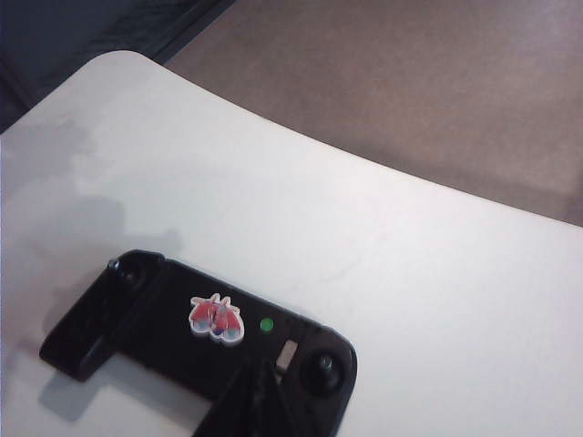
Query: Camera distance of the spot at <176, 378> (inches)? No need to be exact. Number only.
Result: 11
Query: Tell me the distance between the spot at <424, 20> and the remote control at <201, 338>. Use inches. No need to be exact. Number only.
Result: 76
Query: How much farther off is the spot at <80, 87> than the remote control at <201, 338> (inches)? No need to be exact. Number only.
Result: 8
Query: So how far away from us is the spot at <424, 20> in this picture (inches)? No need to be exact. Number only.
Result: 73
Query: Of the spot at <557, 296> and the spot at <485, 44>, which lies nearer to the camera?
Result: spot at <557, 296>
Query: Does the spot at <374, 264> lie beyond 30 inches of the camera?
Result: No
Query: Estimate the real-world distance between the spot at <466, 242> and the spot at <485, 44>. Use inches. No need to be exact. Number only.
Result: 66
